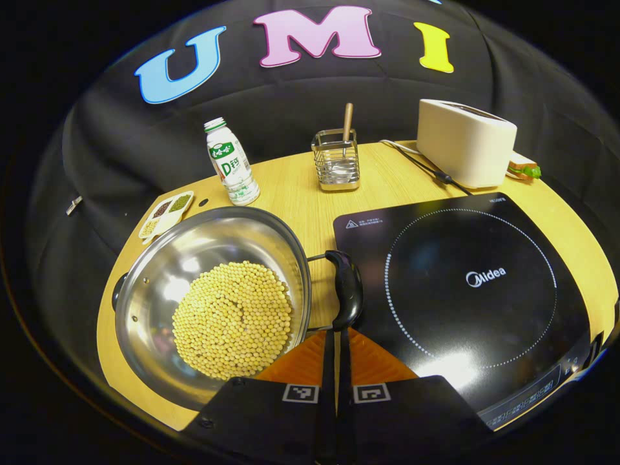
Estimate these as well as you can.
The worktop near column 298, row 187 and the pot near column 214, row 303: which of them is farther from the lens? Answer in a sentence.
Of the worktop near column 298, row 187 and the pot near column 214, row 303, the more distant from the viewpoint is the worktop.

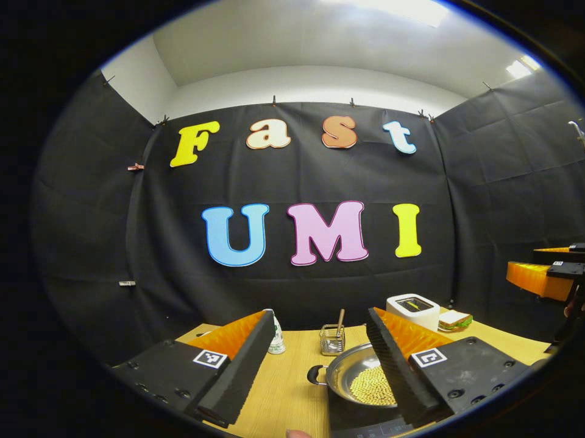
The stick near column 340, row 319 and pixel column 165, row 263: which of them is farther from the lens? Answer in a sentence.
Of the stick near column 340, row 319 and pixel column 165, row 263, the more distant from the viewpoint is pixel column 165, row 263.

